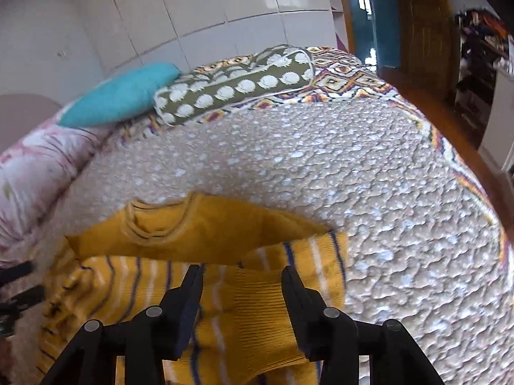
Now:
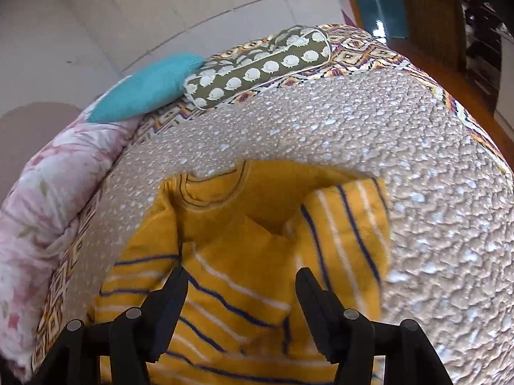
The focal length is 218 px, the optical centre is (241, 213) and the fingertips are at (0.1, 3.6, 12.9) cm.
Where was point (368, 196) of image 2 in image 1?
[322, 257]
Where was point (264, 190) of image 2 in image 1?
[207, 231]
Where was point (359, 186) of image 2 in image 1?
[313, 245]
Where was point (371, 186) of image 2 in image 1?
[328, 245]
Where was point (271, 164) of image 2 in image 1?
[219, 202]
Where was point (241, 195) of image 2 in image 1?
[182, 234]
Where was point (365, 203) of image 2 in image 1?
[317, 266]
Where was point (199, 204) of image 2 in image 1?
[142, 235]
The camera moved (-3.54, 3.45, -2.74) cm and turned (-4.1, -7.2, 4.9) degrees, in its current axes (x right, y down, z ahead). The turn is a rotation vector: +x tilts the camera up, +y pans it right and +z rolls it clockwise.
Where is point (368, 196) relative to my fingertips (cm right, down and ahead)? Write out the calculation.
Match in image 1: (322, 257)
Lens distortion: too large to triangulate
Depth by eye ≈ 19.8 cm
Right of the camera ≈ 13.1 cm
Down from the camera ≈ -1.7 cm
Offset = (right, down, depth) - fingertips = (13.1, -1.7, 19.8) - (0.1, 3.6, 12.9) = (13.0, -5.3, 6.9) cm
Is that point where the fingertips would close? no
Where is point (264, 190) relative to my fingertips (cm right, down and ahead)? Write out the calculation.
Match in image 1: (207, 231)
Lens distortion: small
With the camera's turn undone = (207, 231) rotated by (4.1, 7.2, -4.9) degrees = (236, 217)
Shift in x = 236 - 264 = -28 px
Pixels from centre = 236 - 241 = -5 px
Depth = (focal length × move right - pixels from centre × move ahead) / shift = (218 × (-3.54) - (-5) × (-2.74)) / (-28) = (-771.72 - 13.7) / (-28) = -785.42 / (-28) = 28.1 cm
Right of the camera = (x - centre x) × depth / focal length = (264 - 241) × 28.1 / 218 = 3.0 cm
Down from the camera = (y - centre y) × depth / focal length = (190 - 213) × 28.1 / 218 = -3.0 cm
Offset = (right, down, depth) - fingertips = (3.0, -3.0, 28.1) - (0.1, 3.6, 12.9) = (2.9, -6.6, 15.2) cm
Is that point where the fingertips would close? no
